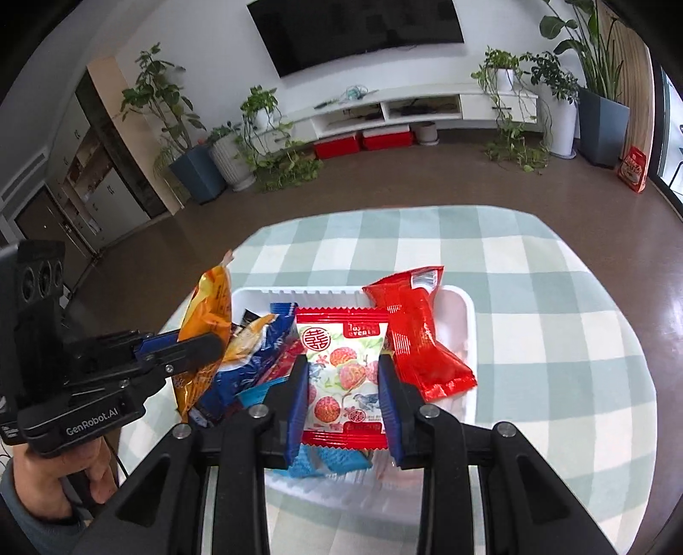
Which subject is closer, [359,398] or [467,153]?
[359,398]

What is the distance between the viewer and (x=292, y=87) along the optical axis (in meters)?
1.591

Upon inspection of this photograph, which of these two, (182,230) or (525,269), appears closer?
(525,269)

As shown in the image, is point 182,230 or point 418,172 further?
point 182,230

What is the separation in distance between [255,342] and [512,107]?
1747mm

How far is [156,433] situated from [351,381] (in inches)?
12.59

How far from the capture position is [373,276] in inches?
11.96

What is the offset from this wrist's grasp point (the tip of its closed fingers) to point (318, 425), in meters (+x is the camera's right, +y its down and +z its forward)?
(-0.012, 0.023, -0.018)

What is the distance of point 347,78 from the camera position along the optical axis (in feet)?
4.863

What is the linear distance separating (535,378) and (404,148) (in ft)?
6.497

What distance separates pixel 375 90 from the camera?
1528 mm

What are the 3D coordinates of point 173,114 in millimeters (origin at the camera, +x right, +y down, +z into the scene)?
(-1502, -1620, 1538)

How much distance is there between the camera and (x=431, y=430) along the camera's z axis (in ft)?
0.228

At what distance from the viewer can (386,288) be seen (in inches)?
8.65

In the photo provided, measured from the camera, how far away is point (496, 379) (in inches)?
7.54

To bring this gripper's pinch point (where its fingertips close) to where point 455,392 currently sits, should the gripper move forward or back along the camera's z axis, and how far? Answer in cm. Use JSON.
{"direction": "forward", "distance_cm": 3.7}

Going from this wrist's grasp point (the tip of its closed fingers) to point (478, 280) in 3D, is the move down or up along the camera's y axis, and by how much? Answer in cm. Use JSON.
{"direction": "up", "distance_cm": 5.4}

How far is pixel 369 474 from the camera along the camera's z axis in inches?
6.78

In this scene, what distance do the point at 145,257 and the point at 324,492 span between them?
2803mm

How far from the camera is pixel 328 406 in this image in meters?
0.114

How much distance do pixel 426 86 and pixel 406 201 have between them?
1.000m

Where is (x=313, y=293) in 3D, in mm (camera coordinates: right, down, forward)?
(-31, -4, 275)

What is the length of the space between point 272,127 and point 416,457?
2.174 meters

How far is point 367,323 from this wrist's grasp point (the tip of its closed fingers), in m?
0.026

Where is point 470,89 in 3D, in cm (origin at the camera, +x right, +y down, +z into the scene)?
(80.6, -131.3, 111.5)

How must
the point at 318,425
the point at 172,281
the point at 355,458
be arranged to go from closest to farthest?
the point at 318,425 < the point at 355,458 < the point at 172,281

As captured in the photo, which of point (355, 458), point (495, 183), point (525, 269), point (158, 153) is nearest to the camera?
point (355, 458)
